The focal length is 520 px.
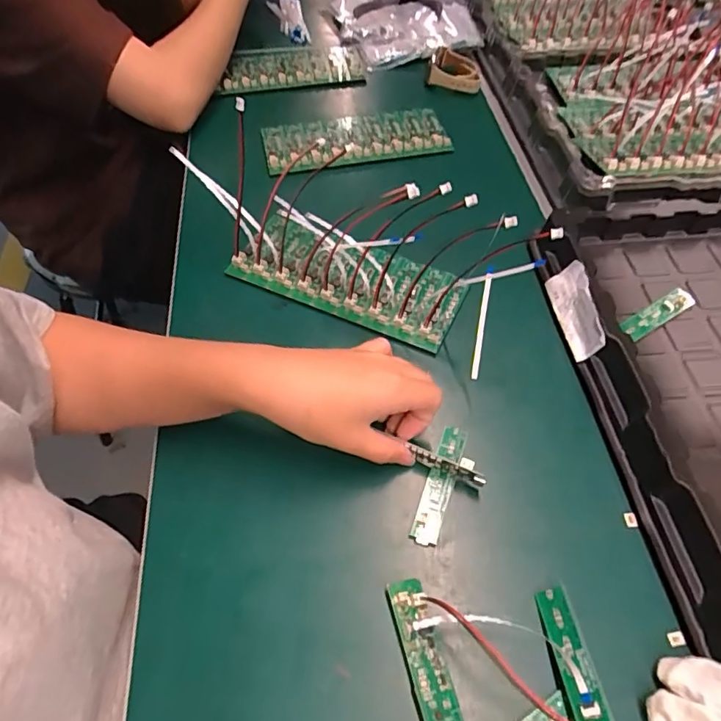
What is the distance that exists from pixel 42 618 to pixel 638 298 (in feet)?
1.46

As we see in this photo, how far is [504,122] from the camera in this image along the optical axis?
58.1 centimetres

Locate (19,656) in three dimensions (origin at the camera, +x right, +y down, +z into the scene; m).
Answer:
(-0.134, 0.116, 0.203)

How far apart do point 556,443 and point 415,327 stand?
136 millimetres

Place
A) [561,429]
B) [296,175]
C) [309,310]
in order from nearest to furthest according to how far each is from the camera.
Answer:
[561,429], [309,310], [296,175]

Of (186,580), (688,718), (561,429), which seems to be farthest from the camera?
(561,429)

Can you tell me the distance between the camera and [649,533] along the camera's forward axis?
323 millimetres

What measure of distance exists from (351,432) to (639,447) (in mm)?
189

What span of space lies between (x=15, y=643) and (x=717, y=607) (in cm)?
34.3

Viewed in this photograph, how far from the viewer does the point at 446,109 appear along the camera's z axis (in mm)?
600

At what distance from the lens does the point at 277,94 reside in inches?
24.69

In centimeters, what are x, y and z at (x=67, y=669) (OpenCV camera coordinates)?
(-12.9, 13.6, 22.9)

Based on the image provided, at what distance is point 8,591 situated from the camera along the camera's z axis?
204mm

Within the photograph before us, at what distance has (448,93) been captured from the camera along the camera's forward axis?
624 millimetres

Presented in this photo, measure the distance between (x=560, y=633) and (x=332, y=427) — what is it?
0.17 metres

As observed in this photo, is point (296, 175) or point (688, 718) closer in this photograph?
point (688, 718)

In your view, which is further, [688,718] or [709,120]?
[709,120]

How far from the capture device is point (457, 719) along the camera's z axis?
27.1 centimetres

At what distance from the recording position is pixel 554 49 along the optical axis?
627 millimetres

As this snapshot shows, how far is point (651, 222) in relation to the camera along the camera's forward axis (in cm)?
45.2

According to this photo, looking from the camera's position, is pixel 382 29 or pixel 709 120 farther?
pixel 382 29

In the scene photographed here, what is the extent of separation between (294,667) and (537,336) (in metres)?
0.28

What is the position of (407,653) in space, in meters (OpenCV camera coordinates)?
(0.026, 0.160, 0.283)
